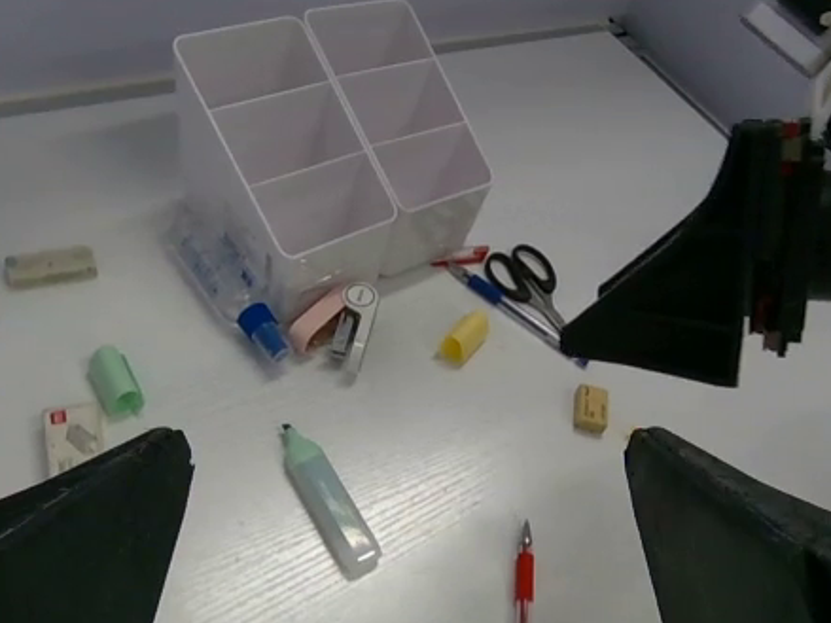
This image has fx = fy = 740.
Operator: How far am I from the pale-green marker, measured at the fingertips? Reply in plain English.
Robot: Something like 305mm.
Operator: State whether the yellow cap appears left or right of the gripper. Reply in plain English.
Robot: Right!
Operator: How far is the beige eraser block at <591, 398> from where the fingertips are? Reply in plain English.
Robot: It measures 407mm.
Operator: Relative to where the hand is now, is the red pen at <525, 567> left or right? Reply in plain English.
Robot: Easy: right.
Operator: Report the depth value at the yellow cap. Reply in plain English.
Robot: The camera is 537mm from the yellow cap.
